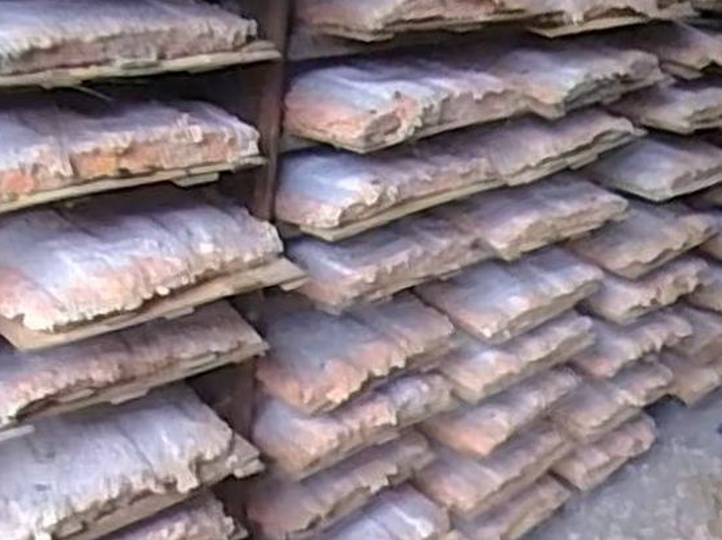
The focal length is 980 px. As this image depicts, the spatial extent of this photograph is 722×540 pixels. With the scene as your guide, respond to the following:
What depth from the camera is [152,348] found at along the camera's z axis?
27.16 inches

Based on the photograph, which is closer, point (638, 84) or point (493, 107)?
point (493, 107)

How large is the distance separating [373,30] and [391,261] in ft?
0.702

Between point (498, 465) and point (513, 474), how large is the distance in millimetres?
23

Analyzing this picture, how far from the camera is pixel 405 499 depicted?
1055 millimetres

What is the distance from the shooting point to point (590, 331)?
113.0cm

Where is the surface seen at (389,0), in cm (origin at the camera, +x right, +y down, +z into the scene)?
(2.1, -19.7, 70.8)

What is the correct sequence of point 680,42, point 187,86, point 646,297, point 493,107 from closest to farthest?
point 187,86
point 493,107
point 680,42
point 646,297

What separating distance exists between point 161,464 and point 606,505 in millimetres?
807

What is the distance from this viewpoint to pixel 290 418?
881mm

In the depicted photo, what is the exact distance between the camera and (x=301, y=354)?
0.895 metres

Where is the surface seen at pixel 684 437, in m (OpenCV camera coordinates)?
(0.480, 0.249, 1.494)

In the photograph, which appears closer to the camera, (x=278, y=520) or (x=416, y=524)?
(x=278, y=520)

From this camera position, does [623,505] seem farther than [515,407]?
Yes

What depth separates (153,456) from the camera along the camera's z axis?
2.434ft

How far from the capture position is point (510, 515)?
1191mm

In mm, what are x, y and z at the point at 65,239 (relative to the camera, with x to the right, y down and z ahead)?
(-197, -21, 647)

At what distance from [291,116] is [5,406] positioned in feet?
0.958

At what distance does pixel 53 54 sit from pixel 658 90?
69.6cm

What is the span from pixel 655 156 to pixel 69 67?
2.431ft

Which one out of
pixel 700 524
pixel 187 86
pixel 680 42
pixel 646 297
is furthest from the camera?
pixel 700 524

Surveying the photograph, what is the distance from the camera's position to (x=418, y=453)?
40.28 inches

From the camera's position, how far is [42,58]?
1.775 feet
